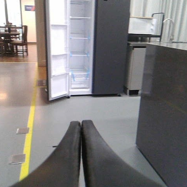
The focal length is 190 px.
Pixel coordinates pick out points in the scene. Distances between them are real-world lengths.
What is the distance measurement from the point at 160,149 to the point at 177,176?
0.201 metres

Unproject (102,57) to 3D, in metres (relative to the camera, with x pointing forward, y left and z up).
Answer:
(2.740, -0.130, 0.509)

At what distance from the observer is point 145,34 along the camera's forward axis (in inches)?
129.90

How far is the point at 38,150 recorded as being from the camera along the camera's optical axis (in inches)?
63.67

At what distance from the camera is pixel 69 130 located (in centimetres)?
10.3

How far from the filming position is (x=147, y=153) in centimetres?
158.5

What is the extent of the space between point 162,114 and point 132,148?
0.507 meters

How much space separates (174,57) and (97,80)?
5.512 feet

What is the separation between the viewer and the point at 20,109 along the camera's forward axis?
7.728ft

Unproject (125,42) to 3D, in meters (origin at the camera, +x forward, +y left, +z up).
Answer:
(2.751, -0.449, 0.729)

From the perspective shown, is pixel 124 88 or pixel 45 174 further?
pixel 124 88

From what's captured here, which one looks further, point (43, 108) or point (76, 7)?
point (76, 7)

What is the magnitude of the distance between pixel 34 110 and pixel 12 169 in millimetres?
1027

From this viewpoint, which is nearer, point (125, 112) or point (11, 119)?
point (11, 119)

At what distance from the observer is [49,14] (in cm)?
217.8

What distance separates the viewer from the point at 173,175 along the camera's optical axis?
1.301m

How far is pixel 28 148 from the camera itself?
1.632m
